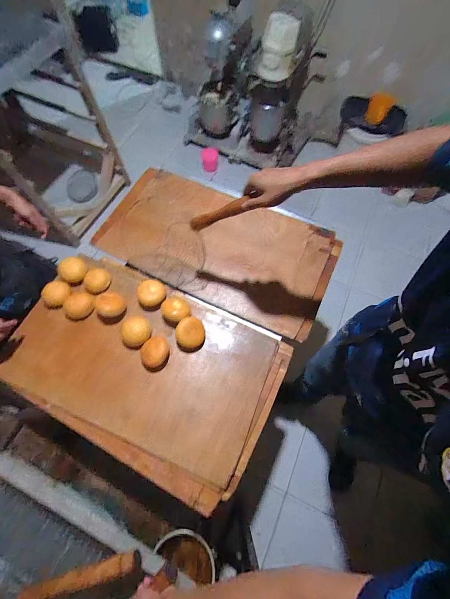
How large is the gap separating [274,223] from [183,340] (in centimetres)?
52.9

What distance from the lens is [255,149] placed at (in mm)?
2206

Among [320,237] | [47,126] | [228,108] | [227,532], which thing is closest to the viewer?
[320,237]

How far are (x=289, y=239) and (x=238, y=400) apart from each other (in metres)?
0.564

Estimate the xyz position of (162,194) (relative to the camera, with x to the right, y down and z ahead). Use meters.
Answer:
(-0.242, -0.405, 1.034)

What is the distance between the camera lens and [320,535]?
119.0cm

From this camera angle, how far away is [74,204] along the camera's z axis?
78.99 inches

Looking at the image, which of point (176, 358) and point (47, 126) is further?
point (47, 126)

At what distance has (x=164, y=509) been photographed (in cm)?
93.1

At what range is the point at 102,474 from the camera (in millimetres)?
949

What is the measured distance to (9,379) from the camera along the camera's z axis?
73.2 centimetres

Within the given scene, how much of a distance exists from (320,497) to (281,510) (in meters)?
0.195

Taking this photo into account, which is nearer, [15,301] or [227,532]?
[15,301]

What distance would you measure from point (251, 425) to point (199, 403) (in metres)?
0.151

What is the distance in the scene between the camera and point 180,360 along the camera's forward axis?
762 millimetres

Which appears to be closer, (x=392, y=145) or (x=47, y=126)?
(x=392, y=145)

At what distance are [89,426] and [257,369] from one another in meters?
0.465

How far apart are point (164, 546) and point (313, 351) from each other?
1.084 m

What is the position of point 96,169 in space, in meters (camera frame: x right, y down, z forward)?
(-0.950, -0.961, 1.983)

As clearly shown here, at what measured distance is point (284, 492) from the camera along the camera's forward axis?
1290 mm

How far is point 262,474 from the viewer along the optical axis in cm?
131.9

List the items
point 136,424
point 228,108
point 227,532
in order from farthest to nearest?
point 228,108 > point 227,532 > point 136,424

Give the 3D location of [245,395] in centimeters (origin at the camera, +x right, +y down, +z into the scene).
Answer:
(5.6, 26.1, 72.7)
